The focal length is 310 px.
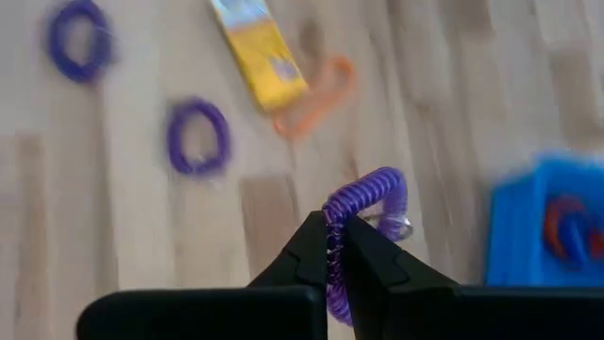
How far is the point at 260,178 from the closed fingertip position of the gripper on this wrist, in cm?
12.4

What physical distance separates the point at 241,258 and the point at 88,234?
10.7cm

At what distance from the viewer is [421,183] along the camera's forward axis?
23.4 centimetres

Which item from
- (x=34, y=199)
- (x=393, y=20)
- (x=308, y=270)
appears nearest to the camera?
(x=308, y=270)

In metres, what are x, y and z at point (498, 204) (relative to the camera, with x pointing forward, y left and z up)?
(0.227, -0.143, -0.027)

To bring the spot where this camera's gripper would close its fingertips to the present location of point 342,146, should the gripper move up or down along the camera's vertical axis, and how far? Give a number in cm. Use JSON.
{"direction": "up", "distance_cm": 3.5}

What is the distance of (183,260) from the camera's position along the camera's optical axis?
213 millimetres

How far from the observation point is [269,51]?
221mm

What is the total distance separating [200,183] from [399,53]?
185mm

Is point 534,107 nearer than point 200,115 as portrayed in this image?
No

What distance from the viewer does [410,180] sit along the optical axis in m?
0.234

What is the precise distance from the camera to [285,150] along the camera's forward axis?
228 mm

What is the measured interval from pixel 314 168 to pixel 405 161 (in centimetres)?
7.0

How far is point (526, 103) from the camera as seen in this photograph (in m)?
0.250

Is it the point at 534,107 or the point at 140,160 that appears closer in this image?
the point at 140,160

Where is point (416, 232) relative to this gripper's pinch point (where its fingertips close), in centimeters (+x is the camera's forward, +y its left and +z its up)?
(12.1, -7.1, -3.0)

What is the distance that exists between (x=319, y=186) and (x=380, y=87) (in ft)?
0.302

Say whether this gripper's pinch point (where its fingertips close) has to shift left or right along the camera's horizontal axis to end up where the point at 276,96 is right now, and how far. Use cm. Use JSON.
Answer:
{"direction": "left", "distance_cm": 3.3}

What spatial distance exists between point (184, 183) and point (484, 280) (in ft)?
0.770

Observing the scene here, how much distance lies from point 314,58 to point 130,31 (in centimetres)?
14.0

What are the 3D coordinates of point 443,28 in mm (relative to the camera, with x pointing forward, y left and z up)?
(250, -112, 116)

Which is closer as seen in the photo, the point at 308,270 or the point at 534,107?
the point at 308,270

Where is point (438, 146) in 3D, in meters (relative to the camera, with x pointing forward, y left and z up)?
(0.239, -0.102, 0.017)

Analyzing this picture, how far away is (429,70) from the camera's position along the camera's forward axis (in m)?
0.245

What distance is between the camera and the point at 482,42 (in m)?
0.252

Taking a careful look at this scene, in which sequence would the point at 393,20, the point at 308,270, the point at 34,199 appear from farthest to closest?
the point at 393,20 > the point at 34,199 > the point at 308,270

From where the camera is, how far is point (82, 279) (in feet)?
0.676
